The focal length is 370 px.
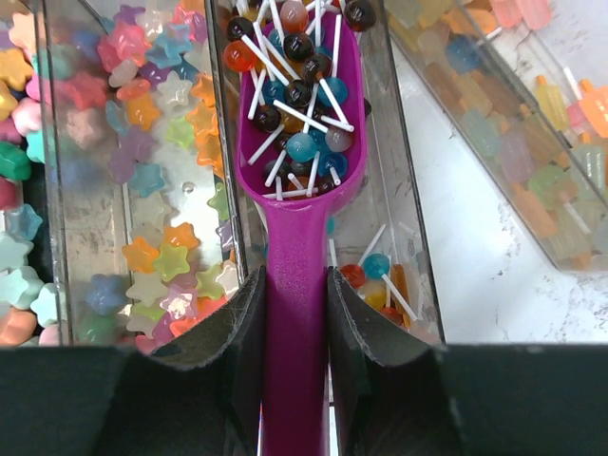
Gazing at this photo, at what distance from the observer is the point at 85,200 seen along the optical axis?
0.610 ft

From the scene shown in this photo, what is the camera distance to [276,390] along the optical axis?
11.6 centimetres

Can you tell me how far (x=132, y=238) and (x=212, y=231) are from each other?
0.144 ft

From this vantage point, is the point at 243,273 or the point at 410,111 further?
the point at 410,111

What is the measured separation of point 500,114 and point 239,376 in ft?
0.625

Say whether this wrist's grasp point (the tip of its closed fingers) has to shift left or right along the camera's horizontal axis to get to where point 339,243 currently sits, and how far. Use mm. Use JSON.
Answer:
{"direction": "right", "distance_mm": 23}

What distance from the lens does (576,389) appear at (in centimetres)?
3.1

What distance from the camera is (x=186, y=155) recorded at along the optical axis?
0.708 ft

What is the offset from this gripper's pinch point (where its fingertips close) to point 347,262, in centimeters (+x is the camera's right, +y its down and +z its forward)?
(2.7, -0.2, 6.0)

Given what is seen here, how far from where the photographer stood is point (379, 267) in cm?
19.9

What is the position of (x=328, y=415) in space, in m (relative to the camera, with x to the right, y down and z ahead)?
(0.008, 0.061, 0.121)

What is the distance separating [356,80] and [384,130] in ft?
0.155

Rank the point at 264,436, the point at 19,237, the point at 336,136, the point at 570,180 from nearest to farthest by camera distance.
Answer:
the point at 264,436, the point at 336,136, the point at 570,180, the point at 19,237

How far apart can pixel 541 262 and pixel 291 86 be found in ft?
0.557

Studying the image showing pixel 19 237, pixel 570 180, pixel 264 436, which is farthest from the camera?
pixel 19 237

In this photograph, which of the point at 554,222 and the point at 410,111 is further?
the point at 410,111

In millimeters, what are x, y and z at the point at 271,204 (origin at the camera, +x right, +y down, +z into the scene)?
(-11, -9, 134)

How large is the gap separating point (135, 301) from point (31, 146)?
109 mm

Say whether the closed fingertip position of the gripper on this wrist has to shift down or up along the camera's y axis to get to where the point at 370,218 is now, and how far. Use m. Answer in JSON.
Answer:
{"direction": "up", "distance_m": 0.026}

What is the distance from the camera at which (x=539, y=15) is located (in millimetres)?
209

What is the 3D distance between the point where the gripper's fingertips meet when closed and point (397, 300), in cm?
7.1

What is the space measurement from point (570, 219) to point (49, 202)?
0.839 feet

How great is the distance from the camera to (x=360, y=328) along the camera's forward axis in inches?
3.44

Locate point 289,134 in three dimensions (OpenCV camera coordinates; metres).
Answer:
(-0.006, -0.041, 0.161)

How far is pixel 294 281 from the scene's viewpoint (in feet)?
0.413

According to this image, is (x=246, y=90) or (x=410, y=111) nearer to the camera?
(x=246, y=90)

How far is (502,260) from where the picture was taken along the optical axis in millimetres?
209
